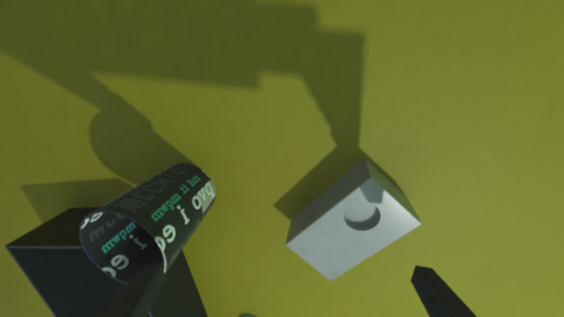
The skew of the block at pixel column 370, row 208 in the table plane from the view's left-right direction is 49°.
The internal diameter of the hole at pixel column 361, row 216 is 0.02 m.
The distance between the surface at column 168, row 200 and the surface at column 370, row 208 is 0.11 m.
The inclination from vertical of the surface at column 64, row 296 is 0°.
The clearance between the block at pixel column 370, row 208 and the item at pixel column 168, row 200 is 0.06 m.
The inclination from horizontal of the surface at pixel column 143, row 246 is 87°.
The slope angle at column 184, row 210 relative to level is 87°.
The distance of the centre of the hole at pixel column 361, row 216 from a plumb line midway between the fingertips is 0.04 m.
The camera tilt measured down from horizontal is 65°.
